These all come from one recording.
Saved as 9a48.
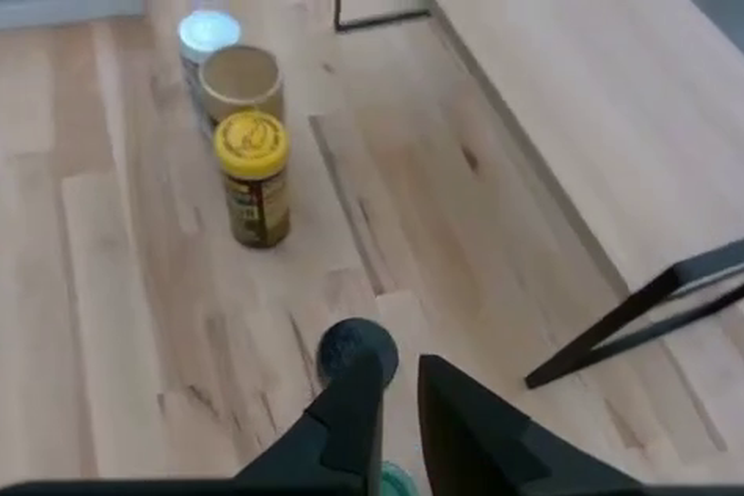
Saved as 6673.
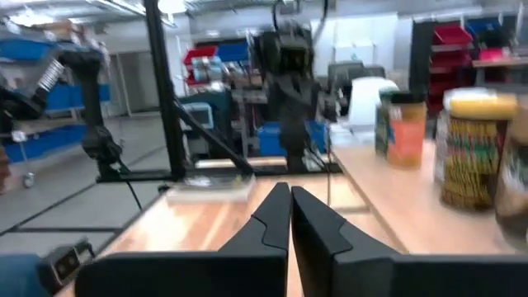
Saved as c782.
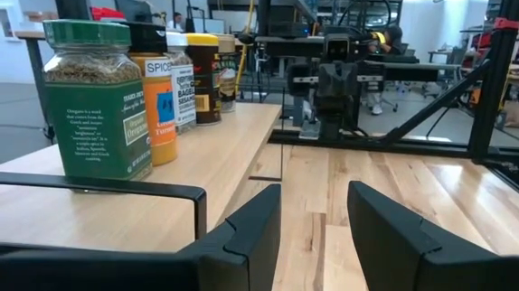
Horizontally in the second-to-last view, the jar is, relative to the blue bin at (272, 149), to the right.
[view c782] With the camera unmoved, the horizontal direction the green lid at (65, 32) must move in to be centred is right.
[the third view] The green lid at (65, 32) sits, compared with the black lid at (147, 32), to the left in the photo.
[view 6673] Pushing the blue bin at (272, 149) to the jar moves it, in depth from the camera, closer
